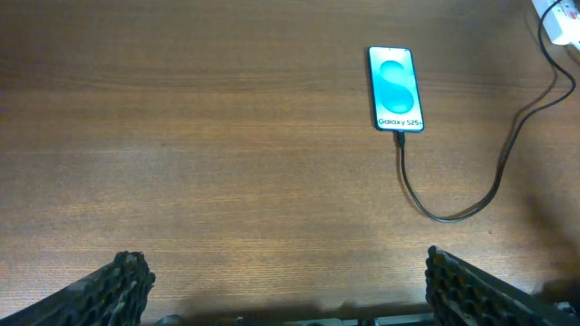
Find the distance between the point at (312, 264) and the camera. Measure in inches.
14.7
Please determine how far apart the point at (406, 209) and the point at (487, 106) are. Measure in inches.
9.6
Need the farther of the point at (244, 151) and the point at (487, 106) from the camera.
point at (487, 106)
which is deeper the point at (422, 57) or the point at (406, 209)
point at (422, 57)
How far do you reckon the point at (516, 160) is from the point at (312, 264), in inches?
14.2
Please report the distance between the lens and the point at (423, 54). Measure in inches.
20.2
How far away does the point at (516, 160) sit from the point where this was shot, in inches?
18.0
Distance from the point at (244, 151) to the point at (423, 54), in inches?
14.1
